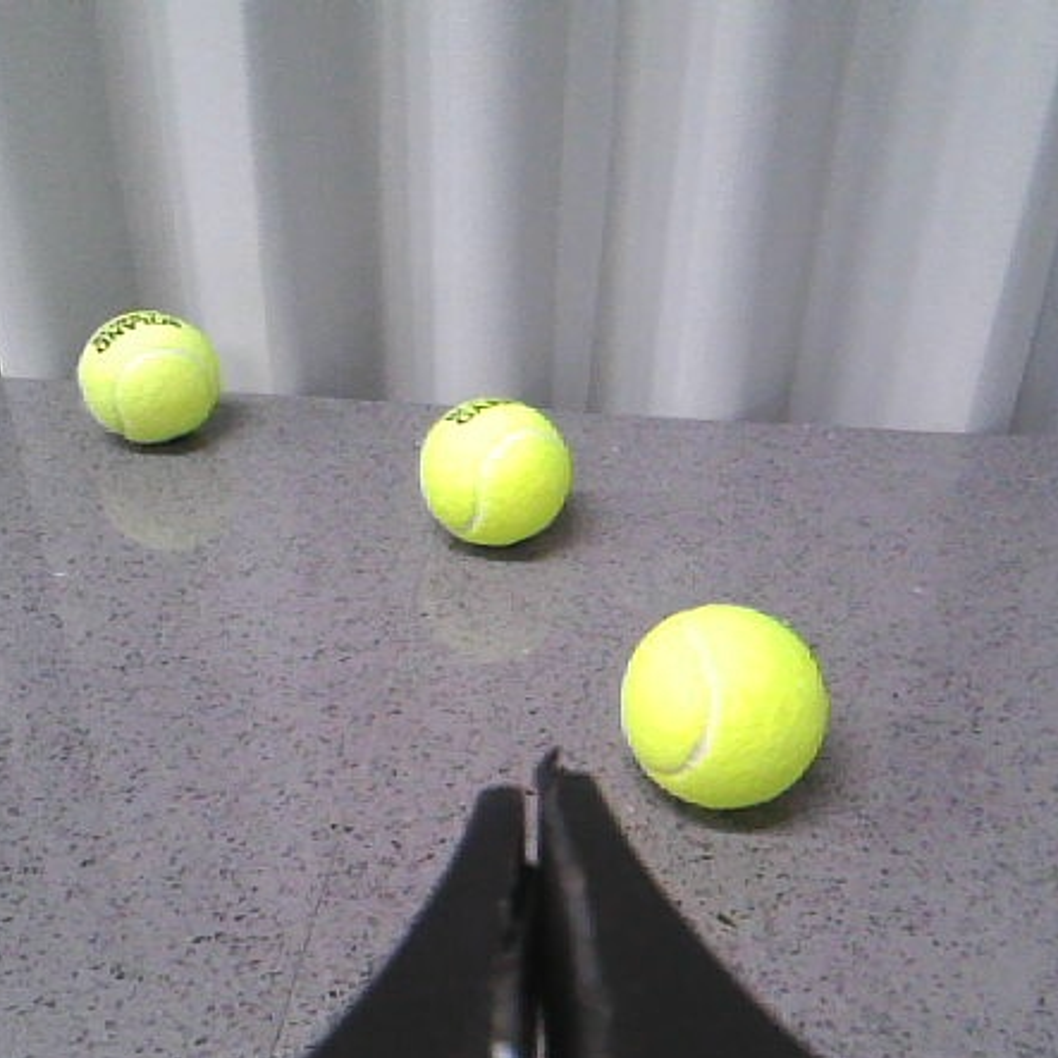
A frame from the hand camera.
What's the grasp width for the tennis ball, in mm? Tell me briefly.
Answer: Roughly 67 mm.
